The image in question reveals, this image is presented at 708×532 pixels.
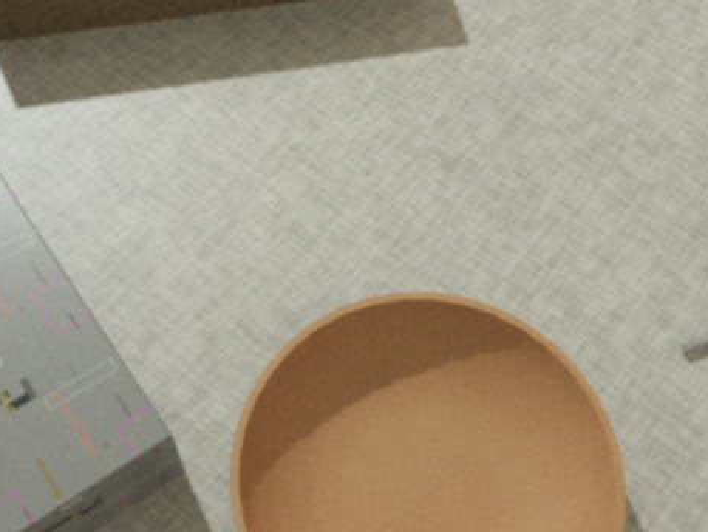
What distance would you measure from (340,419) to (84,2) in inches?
8.36

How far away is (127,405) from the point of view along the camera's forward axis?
12.28 inches

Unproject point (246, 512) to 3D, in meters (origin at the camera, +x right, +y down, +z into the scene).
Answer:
(-0.035, 0.081, 0.317)

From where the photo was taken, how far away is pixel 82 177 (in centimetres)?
40.1

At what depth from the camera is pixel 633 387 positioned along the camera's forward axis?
1.232 feet

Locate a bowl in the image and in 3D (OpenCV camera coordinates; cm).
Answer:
[427,489], at (2.6, 8.0, 34.8)

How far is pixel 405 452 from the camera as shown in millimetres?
354

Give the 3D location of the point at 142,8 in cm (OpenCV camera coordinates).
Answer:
(-9.3, -11.4, 42.9)

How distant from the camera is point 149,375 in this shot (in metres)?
0.365

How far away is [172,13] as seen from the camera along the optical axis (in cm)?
43.6

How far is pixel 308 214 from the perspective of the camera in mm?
400

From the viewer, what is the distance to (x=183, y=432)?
14.01 inches
